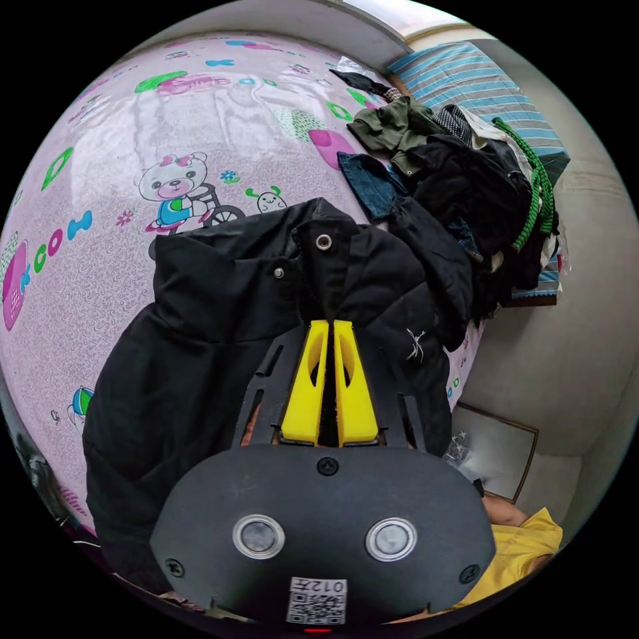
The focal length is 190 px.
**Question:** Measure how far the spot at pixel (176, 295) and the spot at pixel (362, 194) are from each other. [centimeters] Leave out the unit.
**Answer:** 40.1

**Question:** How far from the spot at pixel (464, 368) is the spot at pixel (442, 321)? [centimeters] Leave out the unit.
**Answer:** 58.3

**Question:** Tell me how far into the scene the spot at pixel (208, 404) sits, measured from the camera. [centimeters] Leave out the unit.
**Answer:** 17.0

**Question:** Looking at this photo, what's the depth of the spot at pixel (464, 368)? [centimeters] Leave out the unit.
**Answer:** 75.5

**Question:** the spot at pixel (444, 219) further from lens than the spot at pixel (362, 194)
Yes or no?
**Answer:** yes

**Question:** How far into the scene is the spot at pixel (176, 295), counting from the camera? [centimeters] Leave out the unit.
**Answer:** 15.3

